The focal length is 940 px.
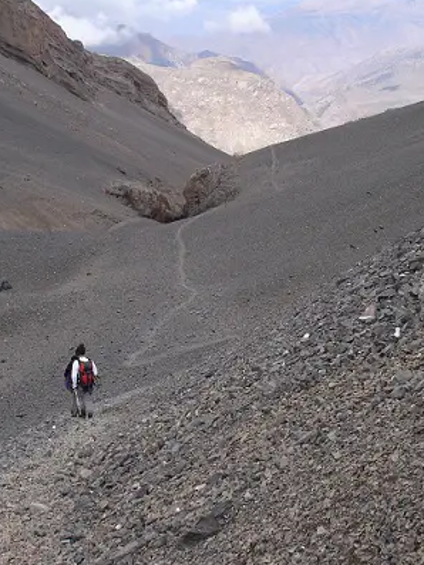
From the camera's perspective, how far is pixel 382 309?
9410 millimetres

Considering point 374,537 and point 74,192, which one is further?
point 74,192

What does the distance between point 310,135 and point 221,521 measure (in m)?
27.6

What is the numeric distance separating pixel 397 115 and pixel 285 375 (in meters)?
23.7

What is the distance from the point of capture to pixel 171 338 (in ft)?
54.0

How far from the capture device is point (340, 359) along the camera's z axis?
8.92 metres

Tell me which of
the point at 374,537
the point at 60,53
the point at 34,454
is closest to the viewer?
the point at 374,537

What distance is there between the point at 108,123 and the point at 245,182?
26.2m

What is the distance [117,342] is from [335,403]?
8.94m

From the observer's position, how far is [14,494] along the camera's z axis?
31.4ft

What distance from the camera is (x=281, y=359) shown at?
32.5ft

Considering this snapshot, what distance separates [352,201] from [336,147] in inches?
304

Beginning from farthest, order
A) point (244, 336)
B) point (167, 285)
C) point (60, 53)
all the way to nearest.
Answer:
1. point (60, 53)
2. point (167, 285)
3. point (244, 336)

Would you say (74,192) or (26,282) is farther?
(74,192)

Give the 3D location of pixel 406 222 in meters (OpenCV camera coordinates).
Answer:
(4.23, -1.30, 20.44)

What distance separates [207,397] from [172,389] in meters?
1.69

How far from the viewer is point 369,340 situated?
8945mm

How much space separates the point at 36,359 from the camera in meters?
16.2

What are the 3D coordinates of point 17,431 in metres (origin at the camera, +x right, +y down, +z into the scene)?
(-2.61, 2.01, 12.74)

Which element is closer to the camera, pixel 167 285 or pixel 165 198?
pixel 167 285

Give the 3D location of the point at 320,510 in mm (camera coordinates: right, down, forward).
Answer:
(790, 1649, 6881)

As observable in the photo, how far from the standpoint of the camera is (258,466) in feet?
26.0

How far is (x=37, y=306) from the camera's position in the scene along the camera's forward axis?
60.4 ft
